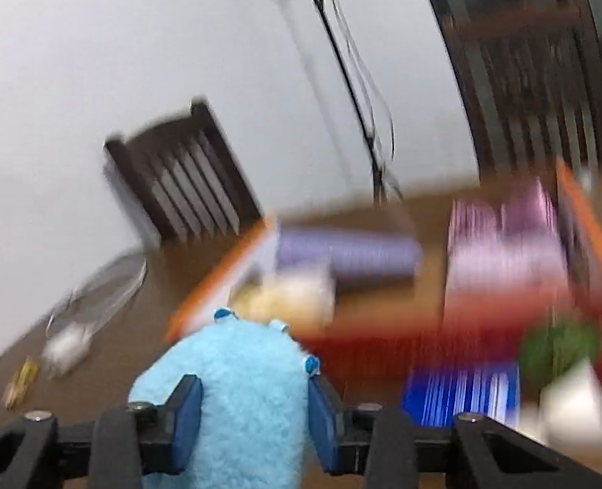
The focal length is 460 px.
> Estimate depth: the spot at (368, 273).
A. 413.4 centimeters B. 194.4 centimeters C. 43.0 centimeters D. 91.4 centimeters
C. 43.0 centimeters
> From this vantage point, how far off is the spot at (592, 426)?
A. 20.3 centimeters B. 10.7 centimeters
A. 20.3 centimeters
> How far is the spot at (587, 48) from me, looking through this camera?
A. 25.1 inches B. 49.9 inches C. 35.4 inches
C. 35.4 inches
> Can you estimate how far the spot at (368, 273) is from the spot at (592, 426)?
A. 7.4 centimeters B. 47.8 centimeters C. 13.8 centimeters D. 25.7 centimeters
D. 25.7 centimeters
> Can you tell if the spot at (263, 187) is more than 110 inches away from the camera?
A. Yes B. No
B. No
